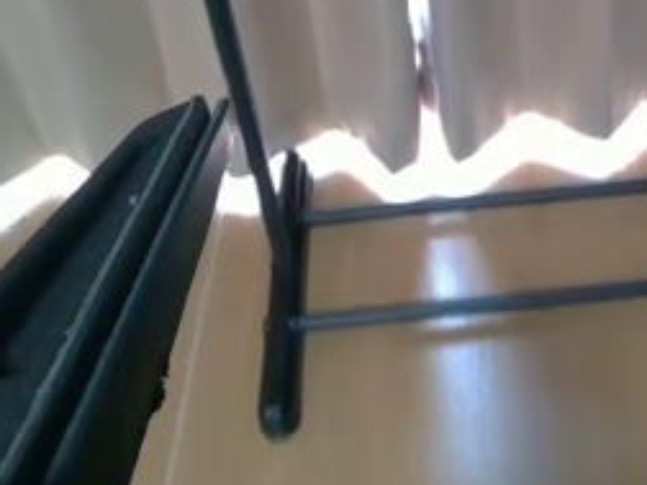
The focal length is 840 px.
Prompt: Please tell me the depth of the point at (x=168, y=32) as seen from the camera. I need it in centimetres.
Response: 102.2 cm

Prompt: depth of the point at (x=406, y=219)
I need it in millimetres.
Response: 1077 mm

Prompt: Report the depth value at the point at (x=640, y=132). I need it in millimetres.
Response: 1075 mm

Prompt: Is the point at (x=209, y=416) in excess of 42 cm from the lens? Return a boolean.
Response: True

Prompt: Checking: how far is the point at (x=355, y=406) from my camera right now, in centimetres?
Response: 92.1 cm

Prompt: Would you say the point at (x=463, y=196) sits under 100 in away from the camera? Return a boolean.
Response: True

